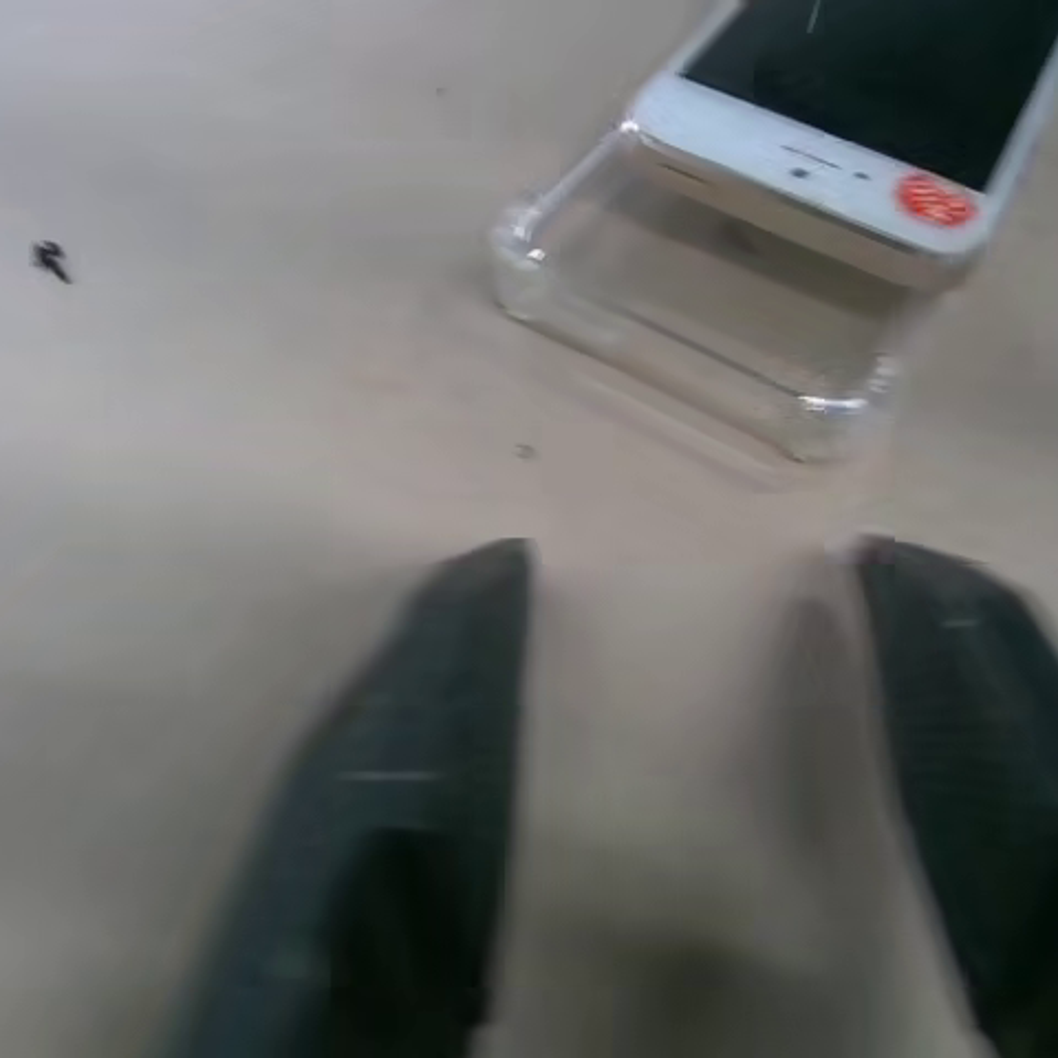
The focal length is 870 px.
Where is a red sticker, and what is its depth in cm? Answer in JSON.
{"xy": [924, 197], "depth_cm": 12.0}
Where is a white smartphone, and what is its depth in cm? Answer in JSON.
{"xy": [869, 131], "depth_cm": 12.7}
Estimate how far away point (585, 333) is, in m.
0.122
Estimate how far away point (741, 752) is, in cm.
9.8
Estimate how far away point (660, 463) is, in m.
0.116
